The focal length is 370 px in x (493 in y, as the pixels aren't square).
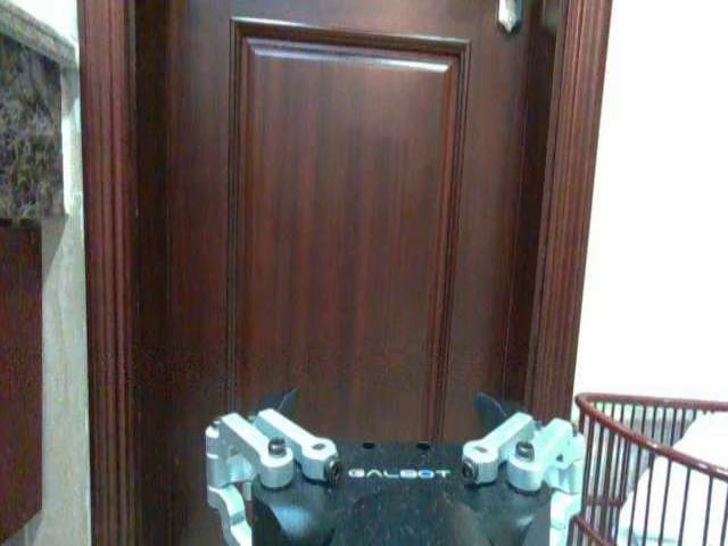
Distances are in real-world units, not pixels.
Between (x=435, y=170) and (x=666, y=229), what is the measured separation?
401mm

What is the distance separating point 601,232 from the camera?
628 mm

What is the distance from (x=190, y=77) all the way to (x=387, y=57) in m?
0.362

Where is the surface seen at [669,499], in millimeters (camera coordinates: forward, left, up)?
(479, -388, -218)

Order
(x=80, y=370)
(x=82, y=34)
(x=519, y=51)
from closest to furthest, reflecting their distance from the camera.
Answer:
(x=82, y=34) → (x=80, y=370) → (x=519, y=51)

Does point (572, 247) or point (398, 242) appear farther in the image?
point (398, 242)

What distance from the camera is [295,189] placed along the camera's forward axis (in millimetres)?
699

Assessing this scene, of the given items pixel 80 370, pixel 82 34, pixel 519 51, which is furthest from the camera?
pixel 519 51

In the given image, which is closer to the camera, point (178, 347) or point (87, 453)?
point (87, 453)

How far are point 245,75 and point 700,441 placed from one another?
878mm

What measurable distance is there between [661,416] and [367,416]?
513mm

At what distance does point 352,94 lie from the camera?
69.0 centimetres

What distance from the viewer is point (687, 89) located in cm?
61.4

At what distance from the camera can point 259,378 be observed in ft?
2.390

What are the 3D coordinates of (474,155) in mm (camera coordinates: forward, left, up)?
(708, -199, 175)

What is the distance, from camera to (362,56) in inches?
26.96

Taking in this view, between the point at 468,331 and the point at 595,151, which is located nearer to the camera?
the point at 595,151

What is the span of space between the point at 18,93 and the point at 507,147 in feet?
2.508

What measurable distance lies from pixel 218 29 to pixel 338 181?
11.67 inches

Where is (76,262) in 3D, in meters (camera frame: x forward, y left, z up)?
(0.582, 0.469, 0.018)

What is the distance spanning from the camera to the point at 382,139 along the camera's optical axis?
27.54 inches

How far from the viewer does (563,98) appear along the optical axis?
1.960ft

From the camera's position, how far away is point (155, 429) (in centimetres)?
67.8
